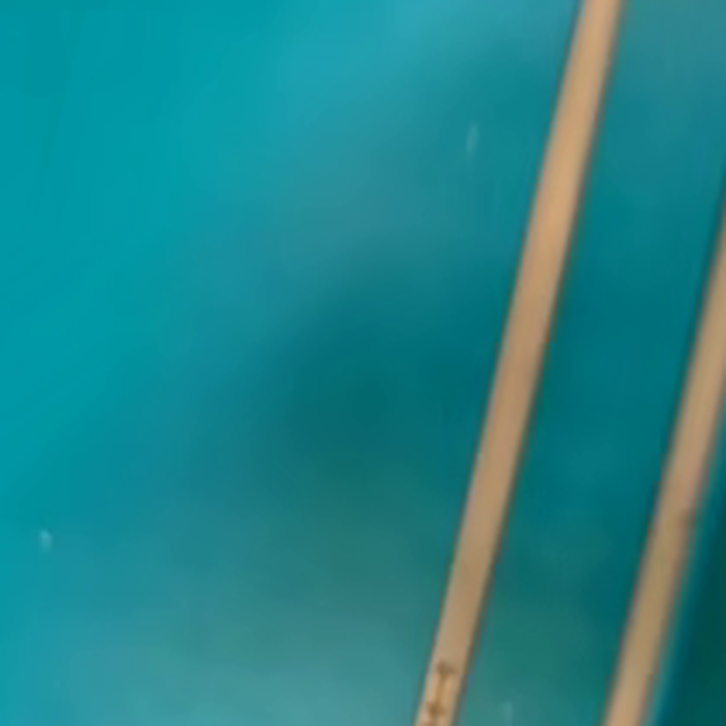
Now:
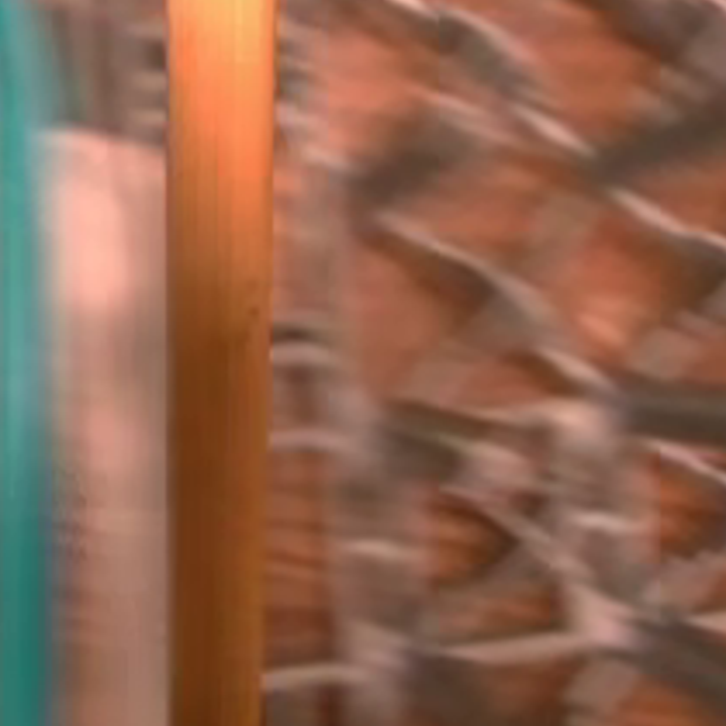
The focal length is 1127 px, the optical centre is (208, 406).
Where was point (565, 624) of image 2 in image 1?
out of view
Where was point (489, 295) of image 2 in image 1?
out of view
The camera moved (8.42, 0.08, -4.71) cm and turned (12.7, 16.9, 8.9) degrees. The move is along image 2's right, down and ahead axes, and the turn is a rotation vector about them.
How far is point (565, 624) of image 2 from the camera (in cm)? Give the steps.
Same point in image 1: out of view, so can't triangulate
Depth by eye ≈ 25.8 cm
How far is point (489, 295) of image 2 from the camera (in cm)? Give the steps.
Same point in image 1: out of view, so can't triangulate
Depth by eye ≈ 25.6 cm
